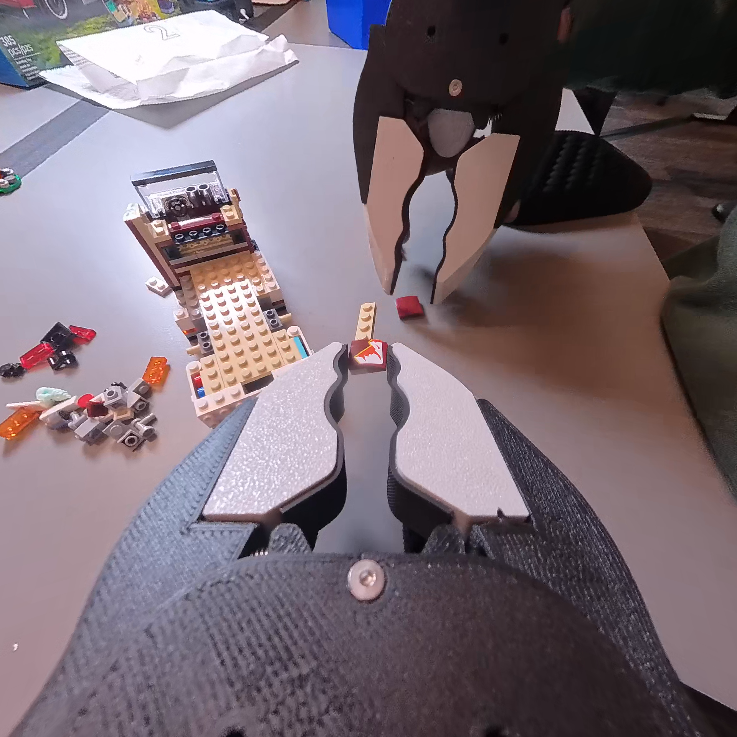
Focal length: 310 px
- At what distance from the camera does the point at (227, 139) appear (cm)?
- 33.5 cm from the camera.
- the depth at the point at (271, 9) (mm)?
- Around 752 mm.
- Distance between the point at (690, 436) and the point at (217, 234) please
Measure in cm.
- It comes to 30.4 cm.
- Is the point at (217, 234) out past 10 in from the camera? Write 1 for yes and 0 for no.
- 0
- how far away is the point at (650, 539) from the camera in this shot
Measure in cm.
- Maybe 14.8 cm.
